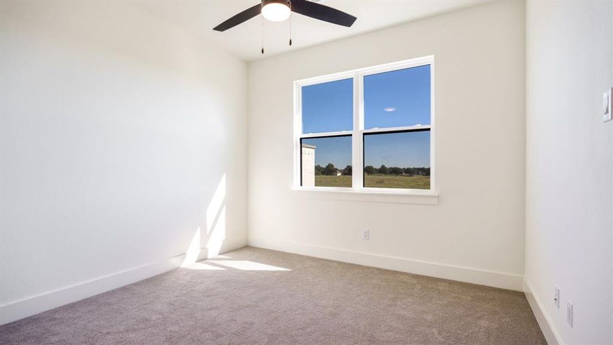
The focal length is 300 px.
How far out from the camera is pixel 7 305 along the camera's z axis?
2.22m

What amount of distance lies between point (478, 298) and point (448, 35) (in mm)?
2596

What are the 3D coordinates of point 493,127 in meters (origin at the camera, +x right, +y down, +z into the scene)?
(1.83, -0.44, 2.94)

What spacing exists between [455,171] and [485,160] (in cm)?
29

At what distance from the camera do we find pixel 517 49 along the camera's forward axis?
2838 mm

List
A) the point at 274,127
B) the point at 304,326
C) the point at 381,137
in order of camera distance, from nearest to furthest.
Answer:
the point at 304,326 < the point at 381,137 < the point at 274,127

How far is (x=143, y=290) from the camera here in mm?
2857

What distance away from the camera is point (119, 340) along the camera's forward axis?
200 centimetres

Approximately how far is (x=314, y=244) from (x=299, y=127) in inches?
64.7

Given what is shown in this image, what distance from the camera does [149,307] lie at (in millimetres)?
2486

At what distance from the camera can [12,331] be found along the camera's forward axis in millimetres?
2109

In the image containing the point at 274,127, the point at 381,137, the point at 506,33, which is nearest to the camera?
the point at 506,33

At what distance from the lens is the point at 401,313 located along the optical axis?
2.38 meters

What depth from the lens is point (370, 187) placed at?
3734 mm

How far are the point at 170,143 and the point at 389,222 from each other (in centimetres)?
269

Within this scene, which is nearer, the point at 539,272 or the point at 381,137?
the point at 539,272

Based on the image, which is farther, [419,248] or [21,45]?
[419,248]

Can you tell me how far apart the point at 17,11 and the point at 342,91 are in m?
3.17

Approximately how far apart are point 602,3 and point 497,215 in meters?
2.13

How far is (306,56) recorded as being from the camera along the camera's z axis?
4.10m

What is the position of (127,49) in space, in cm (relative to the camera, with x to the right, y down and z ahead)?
(-180, -124, 301)

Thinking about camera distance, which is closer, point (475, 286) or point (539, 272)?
point (539, 272)

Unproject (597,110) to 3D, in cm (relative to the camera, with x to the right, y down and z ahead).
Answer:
(125, -27, 128)
